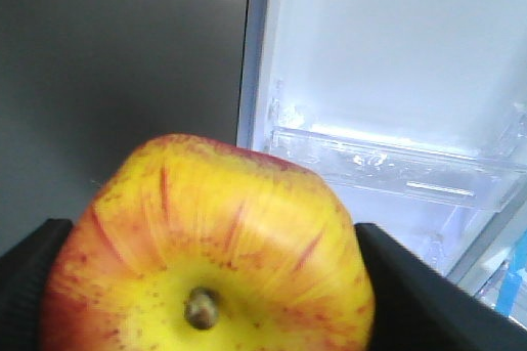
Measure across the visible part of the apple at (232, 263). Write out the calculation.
Physical span ≈ 5.9 cm
Endpoints: (54, 263), (362, 263)
Span in pixels = 362 − 54 = 308 px
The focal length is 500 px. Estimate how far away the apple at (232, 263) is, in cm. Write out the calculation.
Depth = focal length × physical span ÷ span in pixels = 500 × 5.9 ÷ 308 = 9.6 cm
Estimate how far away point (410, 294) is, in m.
0.088
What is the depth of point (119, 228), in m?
0.093
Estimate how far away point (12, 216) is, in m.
1.066
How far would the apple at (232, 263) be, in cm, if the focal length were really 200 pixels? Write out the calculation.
Depth = focal length × physical span ÷ span in pixels = 200 × 5.9 ÷ 308 = 3.8 cm
